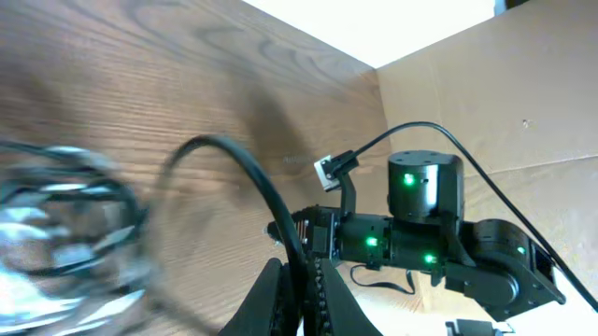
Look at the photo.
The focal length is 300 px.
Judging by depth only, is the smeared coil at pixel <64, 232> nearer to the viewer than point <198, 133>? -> Yes.
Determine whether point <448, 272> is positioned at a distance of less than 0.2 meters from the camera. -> No.
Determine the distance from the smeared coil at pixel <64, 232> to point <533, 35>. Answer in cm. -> 101.8 centimeters
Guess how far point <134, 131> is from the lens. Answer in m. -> I'd say 0.365 meters.
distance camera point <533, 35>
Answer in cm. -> 75.4 centimeters, roughly.
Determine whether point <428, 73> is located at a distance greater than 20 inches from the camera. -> Yes.
